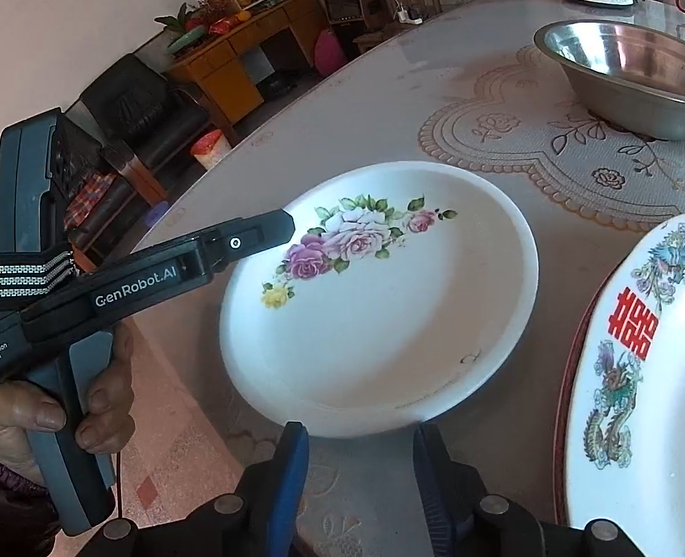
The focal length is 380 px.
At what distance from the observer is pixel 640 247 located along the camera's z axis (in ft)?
0.35

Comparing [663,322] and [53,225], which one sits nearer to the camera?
[663,322]

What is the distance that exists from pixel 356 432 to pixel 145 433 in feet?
4.82

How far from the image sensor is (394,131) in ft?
0.94

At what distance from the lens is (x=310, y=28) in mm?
2425

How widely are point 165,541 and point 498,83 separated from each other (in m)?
0.37

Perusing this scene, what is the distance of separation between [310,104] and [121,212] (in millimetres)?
2284

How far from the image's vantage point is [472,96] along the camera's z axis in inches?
11.18

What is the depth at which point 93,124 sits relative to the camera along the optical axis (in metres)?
2.16

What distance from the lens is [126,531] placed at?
0.188 ft

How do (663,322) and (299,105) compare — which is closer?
(663,322)

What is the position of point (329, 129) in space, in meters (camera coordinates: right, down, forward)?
(-0.012, -0.137, 0.328)

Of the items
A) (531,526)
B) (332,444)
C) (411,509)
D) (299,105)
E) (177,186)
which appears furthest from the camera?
(177,186)

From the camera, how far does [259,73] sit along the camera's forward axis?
8.929 ft

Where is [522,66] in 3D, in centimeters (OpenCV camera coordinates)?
(16.9, -21.4, 29.7)

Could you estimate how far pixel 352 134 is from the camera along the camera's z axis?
0.31m

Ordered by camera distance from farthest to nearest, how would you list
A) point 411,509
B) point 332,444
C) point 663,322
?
1. point 332,444
2. point 411,509
3. point 663,322

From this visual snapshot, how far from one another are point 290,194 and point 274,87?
2.82 m

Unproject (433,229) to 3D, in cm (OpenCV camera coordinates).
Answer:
(4.8, -2.7, 19.5)

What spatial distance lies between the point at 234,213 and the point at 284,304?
13.3 centimetres

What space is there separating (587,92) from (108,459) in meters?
0.37

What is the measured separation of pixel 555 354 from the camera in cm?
13.8

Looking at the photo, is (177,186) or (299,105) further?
(177,186)
